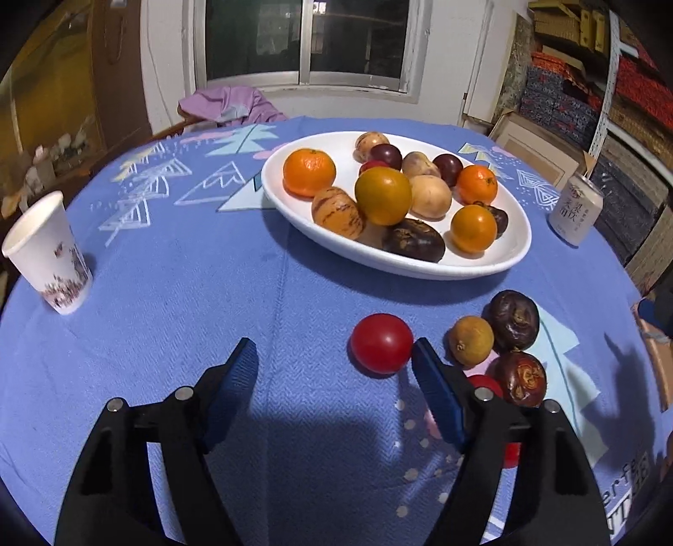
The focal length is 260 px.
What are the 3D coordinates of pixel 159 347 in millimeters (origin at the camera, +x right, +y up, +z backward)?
(-105, -43, -128)

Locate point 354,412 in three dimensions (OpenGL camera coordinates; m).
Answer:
(0.011, -0.067, -0.116)

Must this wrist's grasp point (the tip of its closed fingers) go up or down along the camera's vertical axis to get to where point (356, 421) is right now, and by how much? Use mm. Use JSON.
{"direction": "down", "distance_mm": 36}

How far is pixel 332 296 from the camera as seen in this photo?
6.42 inches

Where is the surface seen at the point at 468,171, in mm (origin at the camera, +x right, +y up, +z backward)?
(140, 108, -224)

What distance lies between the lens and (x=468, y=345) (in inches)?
4.82

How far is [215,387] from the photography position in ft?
0.25

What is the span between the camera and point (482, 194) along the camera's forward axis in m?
0.22

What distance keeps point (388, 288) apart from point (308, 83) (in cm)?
132.7

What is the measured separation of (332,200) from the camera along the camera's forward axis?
15.3 cm

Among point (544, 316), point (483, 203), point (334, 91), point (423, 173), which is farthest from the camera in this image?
point (334, 91)

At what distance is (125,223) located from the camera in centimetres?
20.9

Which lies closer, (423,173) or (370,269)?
(370,269)

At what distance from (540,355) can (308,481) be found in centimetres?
17.2

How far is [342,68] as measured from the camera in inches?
39.83

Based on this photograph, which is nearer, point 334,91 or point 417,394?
point 417,394

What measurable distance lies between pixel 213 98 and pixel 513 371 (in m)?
1.11

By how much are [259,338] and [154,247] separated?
137 millimetres

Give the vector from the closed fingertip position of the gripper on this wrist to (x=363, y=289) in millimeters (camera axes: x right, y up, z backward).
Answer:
(20, 27, -38)

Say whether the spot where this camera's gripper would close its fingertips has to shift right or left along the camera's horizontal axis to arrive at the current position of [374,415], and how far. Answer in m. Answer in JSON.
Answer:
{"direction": "right", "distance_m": 0.021}

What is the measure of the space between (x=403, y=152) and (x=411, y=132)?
0.575 ft

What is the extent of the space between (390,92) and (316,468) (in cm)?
147.8

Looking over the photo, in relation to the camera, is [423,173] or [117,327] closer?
[117,327]

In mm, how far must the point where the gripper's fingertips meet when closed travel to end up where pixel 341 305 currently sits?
34

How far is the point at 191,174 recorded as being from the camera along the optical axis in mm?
272

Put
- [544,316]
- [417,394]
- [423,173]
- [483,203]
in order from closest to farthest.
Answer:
[417,394]
[544,316]
[483,203]
[423,173]

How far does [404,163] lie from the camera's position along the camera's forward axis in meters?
0.24
